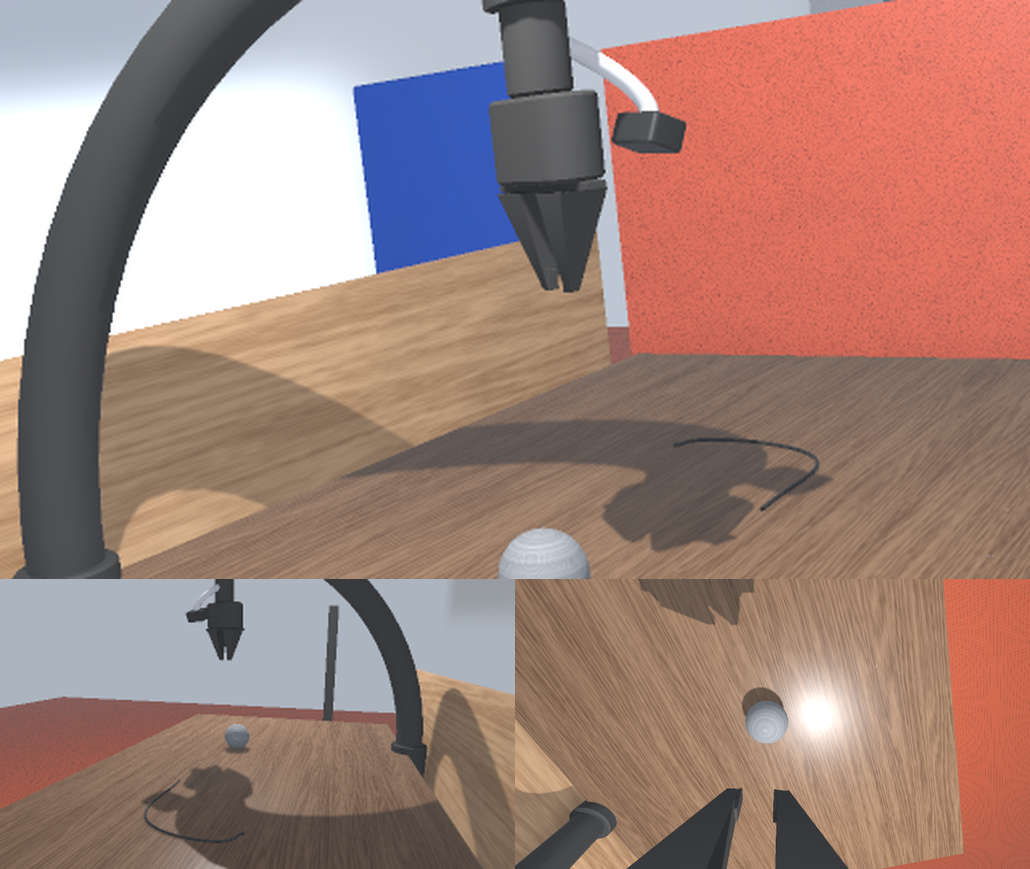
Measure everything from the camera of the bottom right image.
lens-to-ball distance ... 11.0 in
